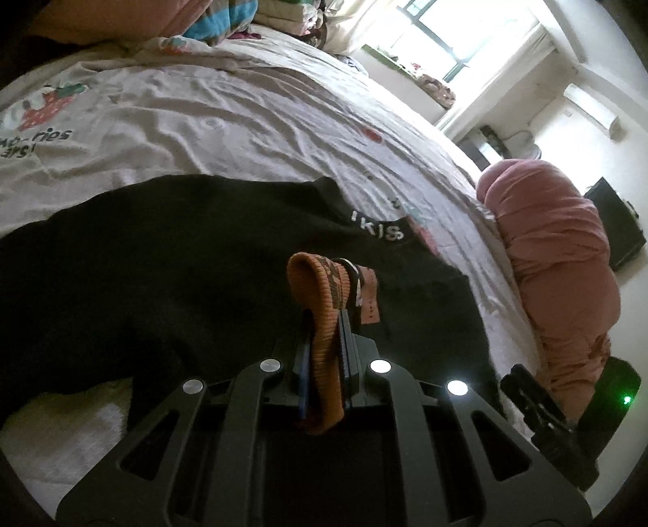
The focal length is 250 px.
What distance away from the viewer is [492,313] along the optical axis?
1.254 ft

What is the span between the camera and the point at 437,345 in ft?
0.781

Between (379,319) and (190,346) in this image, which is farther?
(379,319)

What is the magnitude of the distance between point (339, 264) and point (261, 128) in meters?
0.241

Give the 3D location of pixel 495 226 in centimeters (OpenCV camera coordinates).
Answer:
(48.8, -8.9, 57.9)

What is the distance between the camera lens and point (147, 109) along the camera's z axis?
19.2cm

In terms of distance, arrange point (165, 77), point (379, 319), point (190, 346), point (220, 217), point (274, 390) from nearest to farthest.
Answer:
point (274, 390), point (190, 346), point (220, 217), point (379, 319), point (165, 77)

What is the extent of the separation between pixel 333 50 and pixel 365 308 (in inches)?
95.74

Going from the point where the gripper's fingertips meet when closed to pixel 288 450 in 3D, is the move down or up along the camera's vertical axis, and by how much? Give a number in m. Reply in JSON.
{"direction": "down", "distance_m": 0.078}

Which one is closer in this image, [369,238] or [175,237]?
[175,237]

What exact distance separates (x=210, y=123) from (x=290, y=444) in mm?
319

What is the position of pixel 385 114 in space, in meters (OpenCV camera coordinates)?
(0.223, -0.515, 0.774)

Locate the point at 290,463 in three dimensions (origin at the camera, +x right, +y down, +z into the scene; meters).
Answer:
(-0.019, 0.120, 0.108)

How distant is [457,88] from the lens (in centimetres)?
230.7

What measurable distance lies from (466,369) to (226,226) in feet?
0.987

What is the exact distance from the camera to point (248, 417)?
0.054m

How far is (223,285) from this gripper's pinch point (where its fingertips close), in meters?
0.072

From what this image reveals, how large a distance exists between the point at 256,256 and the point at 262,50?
78.4cm

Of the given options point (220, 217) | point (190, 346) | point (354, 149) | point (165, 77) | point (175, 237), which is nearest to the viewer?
point (190, 346)

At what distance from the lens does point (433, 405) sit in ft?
0.210

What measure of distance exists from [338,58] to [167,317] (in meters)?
2.371

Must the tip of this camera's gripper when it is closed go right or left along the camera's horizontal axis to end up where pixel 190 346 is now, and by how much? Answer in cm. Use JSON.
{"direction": "left", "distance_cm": 7.3}

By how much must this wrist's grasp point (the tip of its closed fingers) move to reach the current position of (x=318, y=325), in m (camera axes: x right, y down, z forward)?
(-0.002, -0.004, -0.021)

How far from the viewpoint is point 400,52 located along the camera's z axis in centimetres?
206.6

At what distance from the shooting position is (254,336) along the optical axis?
149 millimetres

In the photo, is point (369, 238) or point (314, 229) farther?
point (369, 238)

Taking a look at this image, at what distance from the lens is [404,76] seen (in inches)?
80.54
